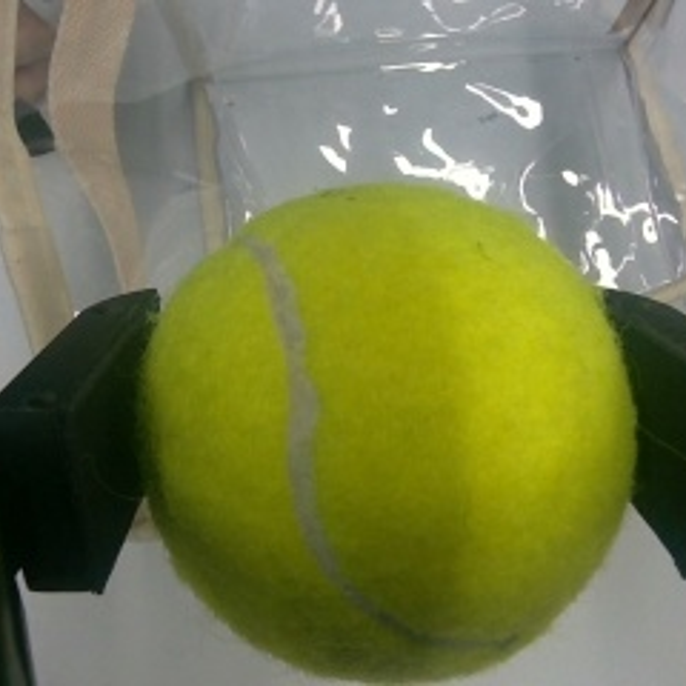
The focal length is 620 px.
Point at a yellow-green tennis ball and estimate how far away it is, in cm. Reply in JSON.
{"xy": [390, 413], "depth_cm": 6.8}
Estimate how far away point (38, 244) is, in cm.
14.5
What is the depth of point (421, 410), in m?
0.07
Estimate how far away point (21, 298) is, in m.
0.14
